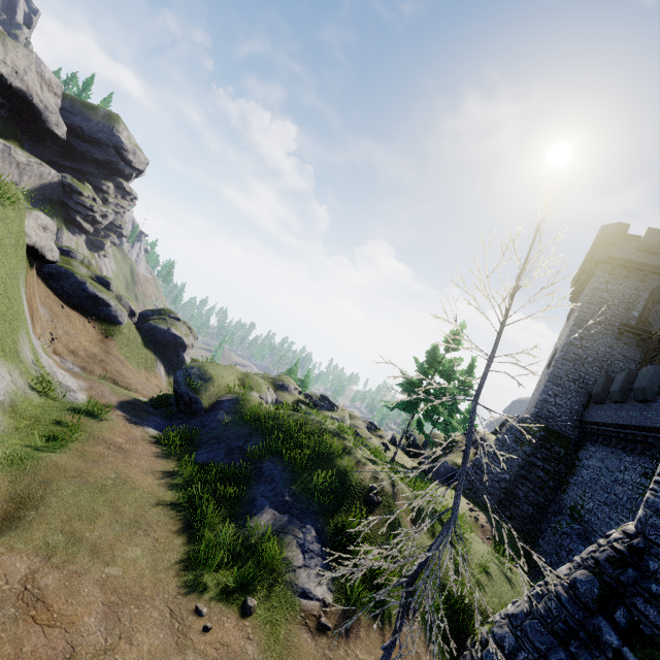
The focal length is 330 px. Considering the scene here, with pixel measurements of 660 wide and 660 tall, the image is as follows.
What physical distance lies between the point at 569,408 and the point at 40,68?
254 feet

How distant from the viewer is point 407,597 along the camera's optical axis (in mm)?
5273

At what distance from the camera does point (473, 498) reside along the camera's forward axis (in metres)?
24.8

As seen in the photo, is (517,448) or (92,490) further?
(517,448)

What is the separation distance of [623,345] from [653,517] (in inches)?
906

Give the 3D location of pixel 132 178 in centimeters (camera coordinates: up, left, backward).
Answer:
(3230, 4223, -7056)

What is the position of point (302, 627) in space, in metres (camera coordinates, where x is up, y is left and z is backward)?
(-6.16, 0.57, -6.84)

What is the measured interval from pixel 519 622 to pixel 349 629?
4.47m

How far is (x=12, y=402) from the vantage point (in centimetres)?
1066

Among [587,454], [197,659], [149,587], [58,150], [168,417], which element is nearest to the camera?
[197,659]

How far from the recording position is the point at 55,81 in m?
49.9

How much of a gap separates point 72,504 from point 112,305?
2410cm

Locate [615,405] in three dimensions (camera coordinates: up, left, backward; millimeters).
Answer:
(-4587, -17254, -19969)

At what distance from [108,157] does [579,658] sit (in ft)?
269

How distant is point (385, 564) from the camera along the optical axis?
5.20 metres

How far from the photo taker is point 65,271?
2539cm

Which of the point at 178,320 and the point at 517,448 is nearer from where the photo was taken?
the point at 517,448

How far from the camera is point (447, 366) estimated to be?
2581cm

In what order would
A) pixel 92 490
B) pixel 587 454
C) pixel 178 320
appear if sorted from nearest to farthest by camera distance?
pixel 92 490 < pixel 587 454 < pixel 178 320

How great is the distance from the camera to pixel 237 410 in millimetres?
15820

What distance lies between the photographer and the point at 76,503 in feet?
26.2

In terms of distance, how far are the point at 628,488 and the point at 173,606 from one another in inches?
787

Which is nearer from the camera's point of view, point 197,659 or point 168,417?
point 197,659
